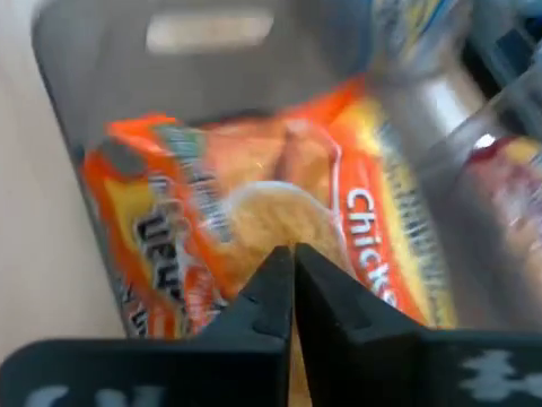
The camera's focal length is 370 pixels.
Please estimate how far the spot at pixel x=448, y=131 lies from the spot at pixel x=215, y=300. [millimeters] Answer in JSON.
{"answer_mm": 238}
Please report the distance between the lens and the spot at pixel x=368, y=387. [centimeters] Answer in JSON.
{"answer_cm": 5.4}
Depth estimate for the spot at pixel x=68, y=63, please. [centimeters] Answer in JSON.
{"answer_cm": 19.1}
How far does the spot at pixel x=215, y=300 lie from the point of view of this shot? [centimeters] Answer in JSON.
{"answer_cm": 12.0}
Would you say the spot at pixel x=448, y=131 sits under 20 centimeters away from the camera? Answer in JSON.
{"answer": false}
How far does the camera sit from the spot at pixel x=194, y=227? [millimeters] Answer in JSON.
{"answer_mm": 125}
